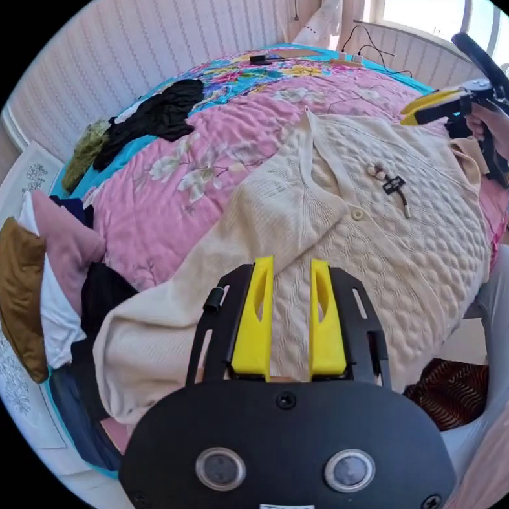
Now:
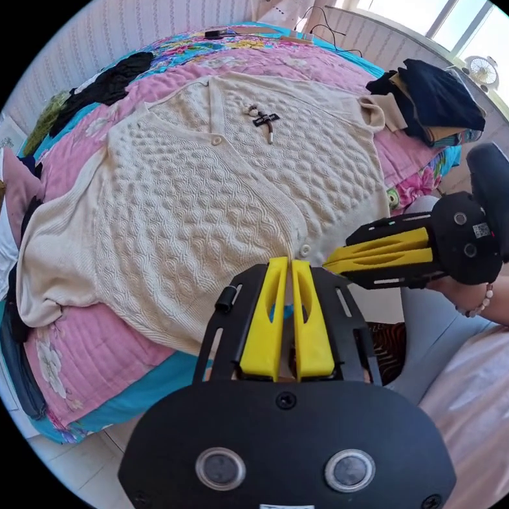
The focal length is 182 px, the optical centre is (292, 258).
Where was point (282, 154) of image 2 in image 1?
[421, 232]
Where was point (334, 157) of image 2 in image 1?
[459, 230]
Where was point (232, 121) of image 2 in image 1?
[361, 186]
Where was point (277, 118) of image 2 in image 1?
[402, 182]
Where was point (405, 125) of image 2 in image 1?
[487, 170]
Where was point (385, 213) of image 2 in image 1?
[486, 276]
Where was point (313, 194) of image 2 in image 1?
[454, 277]
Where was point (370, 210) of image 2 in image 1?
[479, 277]
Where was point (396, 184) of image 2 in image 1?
[491, 241]
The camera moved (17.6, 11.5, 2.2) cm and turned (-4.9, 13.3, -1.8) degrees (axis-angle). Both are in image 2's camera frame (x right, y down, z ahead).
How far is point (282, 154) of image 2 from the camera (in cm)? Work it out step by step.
In image 1: (421, 232)
Lens distortion: too large to triangulate
Depth by eye ~ 28.0 cm
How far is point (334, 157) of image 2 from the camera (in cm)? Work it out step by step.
In image 1: (459, 230)
Lens distortion: too large to triangulate
Depth by eye ~ 29.6 cm
